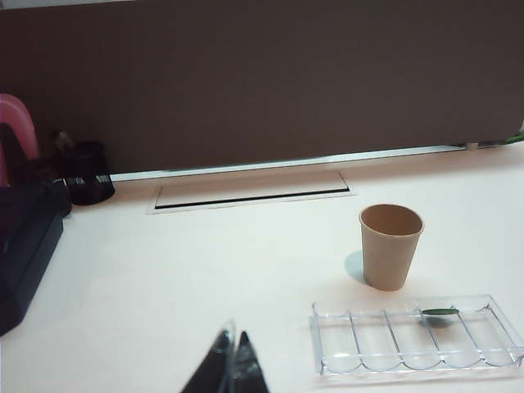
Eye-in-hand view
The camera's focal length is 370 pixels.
If you pull the tray near [361, 336] toward the centre of the photo, on which side of it are you, right or left?
Answer:
Left.
Pushed sideways the short way to the frame's border, which border does the cup hit, right or left?
Answer:
Right.
